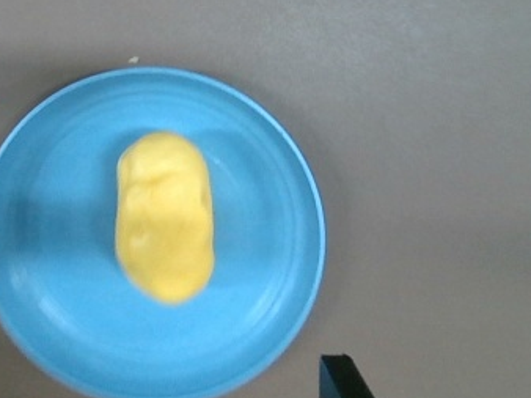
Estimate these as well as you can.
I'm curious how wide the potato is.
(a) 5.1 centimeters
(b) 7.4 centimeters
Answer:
(a)
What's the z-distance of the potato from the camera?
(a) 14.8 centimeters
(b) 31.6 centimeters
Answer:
(b)
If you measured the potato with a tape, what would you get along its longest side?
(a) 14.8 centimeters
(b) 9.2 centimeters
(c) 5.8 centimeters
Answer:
(b)
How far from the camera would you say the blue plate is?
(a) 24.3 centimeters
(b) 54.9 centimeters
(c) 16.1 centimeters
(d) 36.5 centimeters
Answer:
(d)
